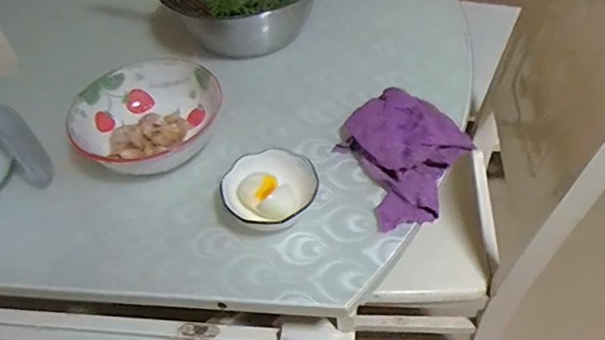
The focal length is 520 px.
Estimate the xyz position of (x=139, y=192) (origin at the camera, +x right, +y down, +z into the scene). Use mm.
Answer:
(-192, 26, 616)

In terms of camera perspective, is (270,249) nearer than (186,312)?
Yes

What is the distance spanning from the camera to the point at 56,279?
53.4 cm

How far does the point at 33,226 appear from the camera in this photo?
589 millimetres

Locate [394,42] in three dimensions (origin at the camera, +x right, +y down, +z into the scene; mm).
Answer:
(135, -187, 769)

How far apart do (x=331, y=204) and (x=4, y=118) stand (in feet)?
1.186

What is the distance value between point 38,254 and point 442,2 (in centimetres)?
64.6

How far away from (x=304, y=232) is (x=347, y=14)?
40.9 cm

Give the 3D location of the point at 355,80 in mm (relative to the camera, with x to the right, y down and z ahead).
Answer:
(73, -121, 710)

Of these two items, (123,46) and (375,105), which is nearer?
(375,105)

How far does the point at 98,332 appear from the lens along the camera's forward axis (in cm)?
61.6

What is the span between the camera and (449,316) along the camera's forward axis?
38.19 inches

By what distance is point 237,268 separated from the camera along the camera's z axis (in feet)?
1.714

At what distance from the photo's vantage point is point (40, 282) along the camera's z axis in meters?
0.533

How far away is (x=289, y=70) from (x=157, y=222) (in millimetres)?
299

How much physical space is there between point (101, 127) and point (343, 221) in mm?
332

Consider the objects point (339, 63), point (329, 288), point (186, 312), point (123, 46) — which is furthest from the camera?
point (123, 46)

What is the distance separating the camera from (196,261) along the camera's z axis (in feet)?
1.743

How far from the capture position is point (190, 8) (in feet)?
2.540

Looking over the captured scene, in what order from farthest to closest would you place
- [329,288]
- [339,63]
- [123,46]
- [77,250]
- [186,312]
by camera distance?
[123,46], [339,63], [186,312], [77,250], [329,288]

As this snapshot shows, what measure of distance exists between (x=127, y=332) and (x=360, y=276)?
294 mm

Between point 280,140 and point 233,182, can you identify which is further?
point 280,140

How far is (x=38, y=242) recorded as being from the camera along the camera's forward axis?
57.0 cm
